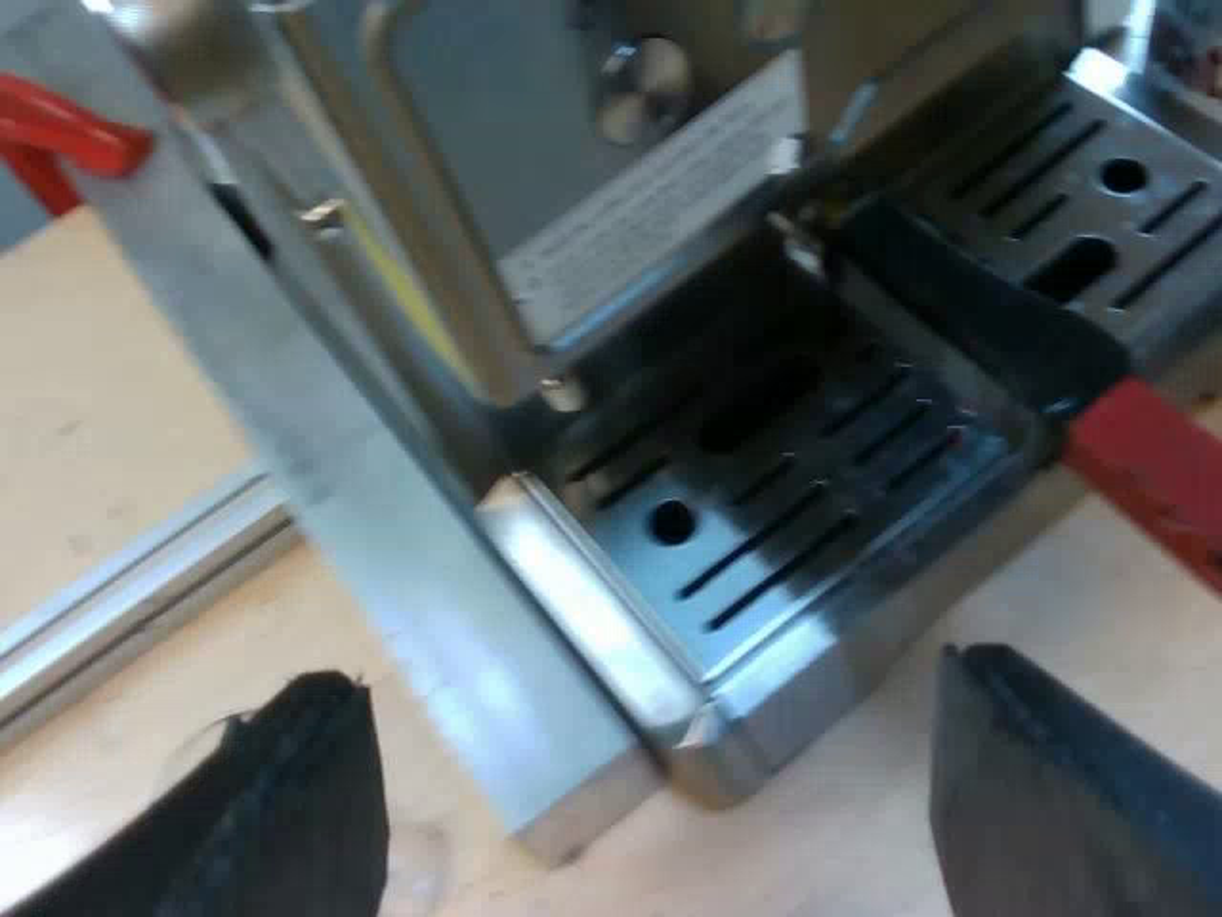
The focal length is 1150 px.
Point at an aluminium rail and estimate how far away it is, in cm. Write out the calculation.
Position in the image: (115, 602)
Opposite edges: (104, 566), (155, 640)
Apparent size = √((155 − 104)² + (640 − 566)²) = 90 px
Real size ≈ 3.6 cm
Distance from the camera = focal length × real size ÷ apparent size = 1150 × 3.6 ÷ 90 = 46.0 cm
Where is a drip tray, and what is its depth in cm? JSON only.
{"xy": [766, 516], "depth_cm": 39.7}
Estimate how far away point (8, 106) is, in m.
0.559
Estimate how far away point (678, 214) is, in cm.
21.9
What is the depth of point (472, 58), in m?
0.171
